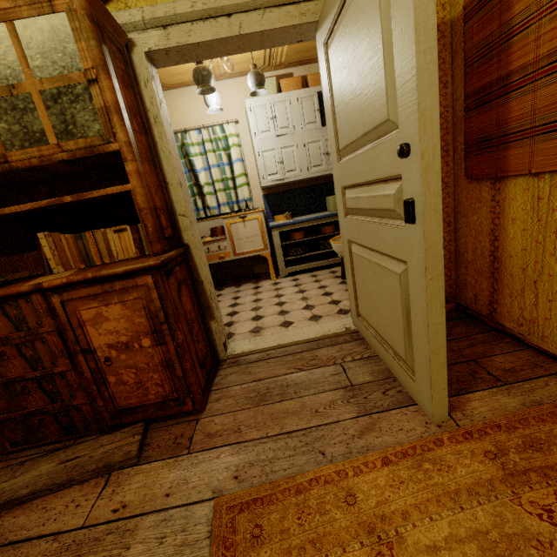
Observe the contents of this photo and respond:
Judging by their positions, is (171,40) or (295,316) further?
(295,316)

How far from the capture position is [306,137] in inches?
152

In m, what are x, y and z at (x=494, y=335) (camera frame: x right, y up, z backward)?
(1.45, -0.38, -1.87)

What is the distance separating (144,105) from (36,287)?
48.7 inches

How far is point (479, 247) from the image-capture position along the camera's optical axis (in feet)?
6.35

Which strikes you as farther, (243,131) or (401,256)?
(243,131)

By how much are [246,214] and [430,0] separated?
3.20 metres

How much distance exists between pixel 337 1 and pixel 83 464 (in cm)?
265

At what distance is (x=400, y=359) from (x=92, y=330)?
169 cm

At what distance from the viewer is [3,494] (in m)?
1.33

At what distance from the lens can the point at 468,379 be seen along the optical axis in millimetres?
1537

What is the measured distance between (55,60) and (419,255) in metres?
1.86

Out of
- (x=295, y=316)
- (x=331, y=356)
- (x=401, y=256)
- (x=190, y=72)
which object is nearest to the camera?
(x=401, y=256)

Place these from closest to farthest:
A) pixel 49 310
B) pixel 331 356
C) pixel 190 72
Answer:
pixel 49 310 < pixel 331 356 < pixel 190 72

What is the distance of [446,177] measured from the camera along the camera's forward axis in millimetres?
2033

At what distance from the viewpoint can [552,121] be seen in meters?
1.30

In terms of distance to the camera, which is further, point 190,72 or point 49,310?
point 190,72

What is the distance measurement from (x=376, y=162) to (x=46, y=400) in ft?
7.24

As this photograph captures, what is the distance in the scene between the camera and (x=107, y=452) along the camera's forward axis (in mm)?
1462

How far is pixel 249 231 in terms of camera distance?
3977mm

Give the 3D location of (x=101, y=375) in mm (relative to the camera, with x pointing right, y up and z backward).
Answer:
(-1002, -549, -1576)

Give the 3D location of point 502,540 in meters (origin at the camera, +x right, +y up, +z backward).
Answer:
(0.69, -0.80, -0.85)

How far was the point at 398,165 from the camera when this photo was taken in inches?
44.4
